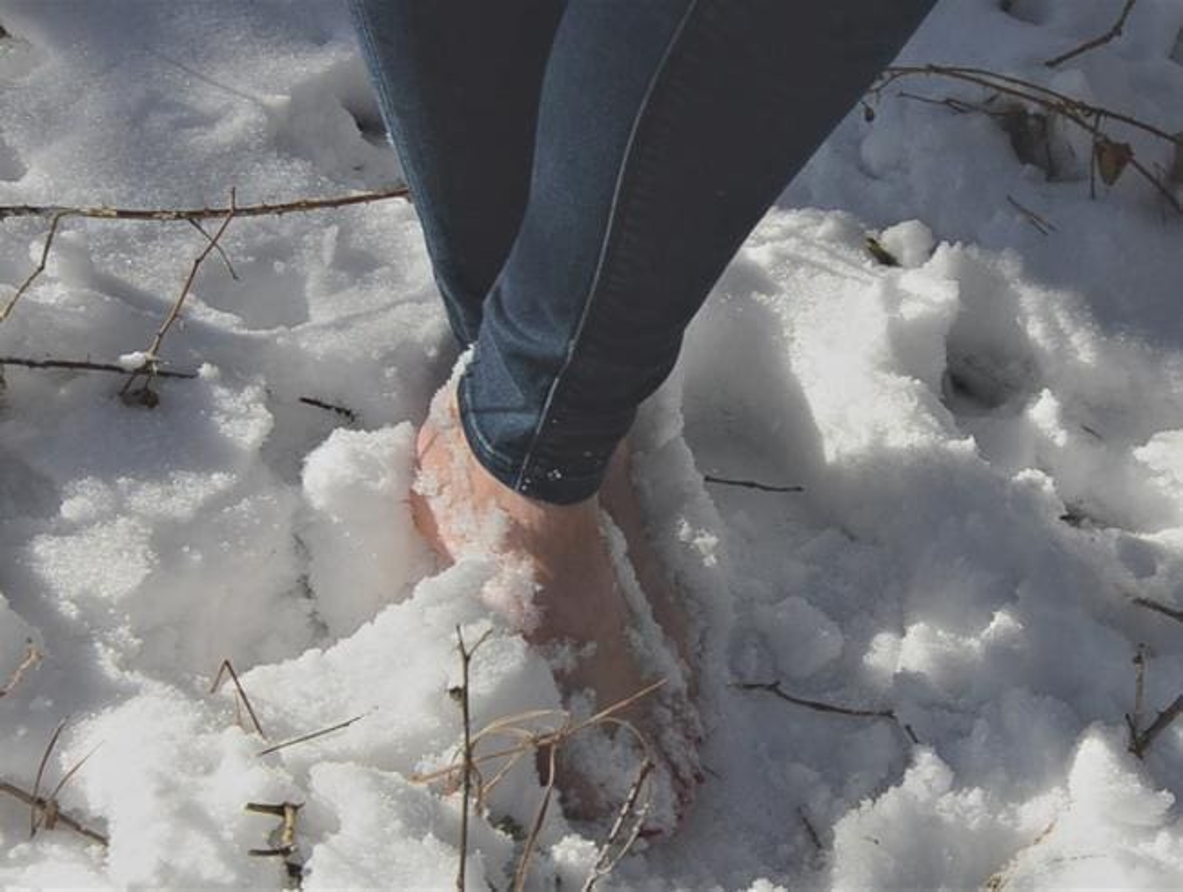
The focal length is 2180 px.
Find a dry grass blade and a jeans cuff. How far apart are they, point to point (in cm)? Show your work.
Dry grass blade: at (42, 774), depth ≈ 103.6 cm
Jeans cuff: at (517, 472), depth ≈ 109.7 cm
Difference across the image ≈ 26.5 cm
Depth difference = 109.7 − 103.6 = 6.1 cm
Total distance = √(difference across the image² + depth difference²) = √(26.5² + 6.1²) = 27.2 cm
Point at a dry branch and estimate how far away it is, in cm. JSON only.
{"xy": [1052, 104], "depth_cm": 146.8}
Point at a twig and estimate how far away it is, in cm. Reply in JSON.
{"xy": [170, 319], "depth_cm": 120.6}
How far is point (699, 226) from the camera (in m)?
0.970
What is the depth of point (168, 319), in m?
1.245
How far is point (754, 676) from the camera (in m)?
1.210
